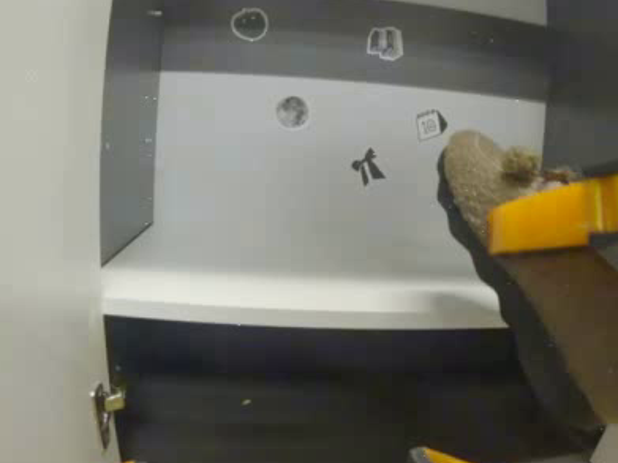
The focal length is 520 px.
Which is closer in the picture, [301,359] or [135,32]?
[135,32]

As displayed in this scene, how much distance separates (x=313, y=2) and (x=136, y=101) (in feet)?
0.824

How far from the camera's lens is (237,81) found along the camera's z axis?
1.787ft

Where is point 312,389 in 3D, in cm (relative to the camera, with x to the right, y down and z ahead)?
(0.6, 21.2, 56.9)

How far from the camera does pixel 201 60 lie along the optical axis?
535mm

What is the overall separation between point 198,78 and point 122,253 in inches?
9.80

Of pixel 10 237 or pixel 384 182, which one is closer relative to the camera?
pixel 10 237

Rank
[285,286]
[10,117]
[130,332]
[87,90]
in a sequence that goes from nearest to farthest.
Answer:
[10,117]
[87,90]
[285,286]
[130,332]

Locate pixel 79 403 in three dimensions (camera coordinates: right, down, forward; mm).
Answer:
(-146, 129, 286)

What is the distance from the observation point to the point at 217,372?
59.0 centimetres

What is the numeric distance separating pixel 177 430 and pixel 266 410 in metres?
0.104

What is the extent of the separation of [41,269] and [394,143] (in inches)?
17.54

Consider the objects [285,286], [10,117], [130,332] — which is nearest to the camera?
[10,117]

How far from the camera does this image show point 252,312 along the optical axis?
0.326m

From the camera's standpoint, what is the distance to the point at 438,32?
559 millimetres

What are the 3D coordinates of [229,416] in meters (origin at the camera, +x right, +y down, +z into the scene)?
(-0.080, 0.224, 0.499)

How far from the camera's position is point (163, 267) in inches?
15.90

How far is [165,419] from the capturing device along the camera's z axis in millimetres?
479

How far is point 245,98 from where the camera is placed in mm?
550

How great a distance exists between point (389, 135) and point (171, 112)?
25.5cm

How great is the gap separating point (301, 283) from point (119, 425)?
0.265 metres

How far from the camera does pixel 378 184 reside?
590 mm

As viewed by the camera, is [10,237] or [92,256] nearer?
[10,237]
